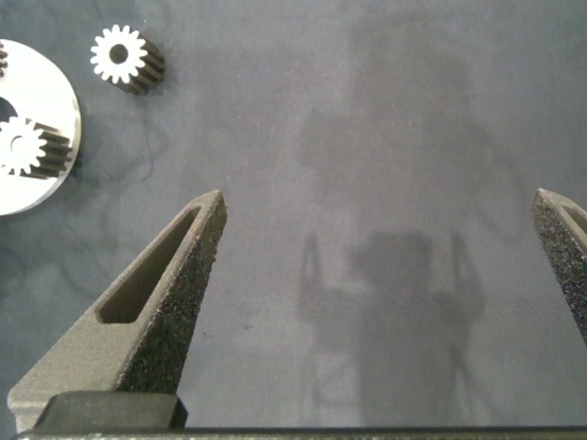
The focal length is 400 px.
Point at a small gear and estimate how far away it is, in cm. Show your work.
Location: (129, 60)
Endpoints: (106, 81), (147, 39)
Size in pixels = √((147 − 106)² + (81 − 39)²) = 59 px
Real size ≈ 4.2 cm
Distance = focal length × real size ÷ size in pixels = 400 × 4.2 ÷ 59 = 28.5 cm
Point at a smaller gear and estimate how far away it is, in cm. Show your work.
Location: (31, 146)
Endpoints: (22, 176), (39, 123)
Size in pixels = √((39 − 22)² + (176 − 123)²) = 56 px
Real size ≈ 3.9 cm
Distance = focal length × real size ÷ size in pixels = 400 × 3.9 ÷ 56 = 27.9 cm
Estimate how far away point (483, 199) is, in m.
0.283
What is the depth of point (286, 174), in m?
0.296
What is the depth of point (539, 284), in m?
0.278
